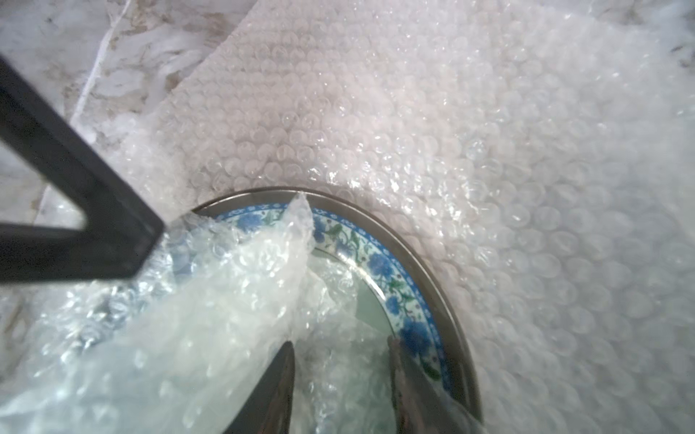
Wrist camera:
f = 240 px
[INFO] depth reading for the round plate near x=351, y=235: 10.8 cm.
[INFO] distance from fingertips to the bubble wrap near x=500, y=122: 12.9 cm.
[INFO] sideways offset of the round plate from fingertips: 0.3 cm to the right.
